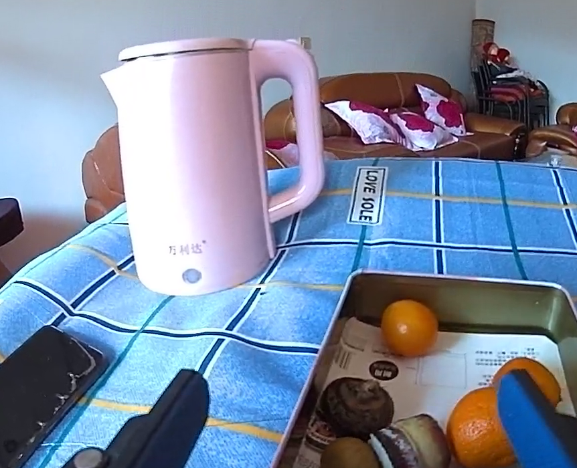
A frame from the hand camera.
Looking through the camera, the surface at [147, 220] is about 0.34 m away.
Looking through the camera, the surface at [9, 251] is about 1.81 m away.
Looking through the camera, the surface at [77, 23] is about 1.73 m away.
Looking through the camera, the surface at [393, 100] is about 2.85 m away.
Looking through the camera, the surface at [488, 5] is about 3.69 m away.
